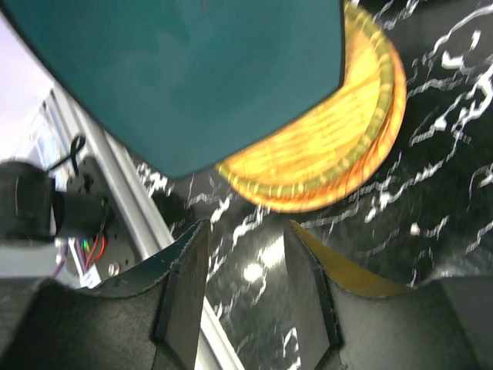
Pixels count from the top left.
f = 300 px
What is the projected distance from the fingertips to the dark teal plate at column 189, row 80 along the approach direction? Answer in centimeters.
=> 10.2 cm along the approach axis.
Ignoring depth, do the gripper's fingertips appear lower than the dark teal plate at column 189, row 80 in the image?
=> Yes.
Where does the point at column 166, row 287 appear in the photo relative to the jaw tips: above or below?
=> The point at column 166, row 287 appears below the jaw tips in the photo.
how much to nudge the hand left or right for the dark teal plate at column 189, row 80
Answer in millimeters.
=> 38 mm to the left, roughly.
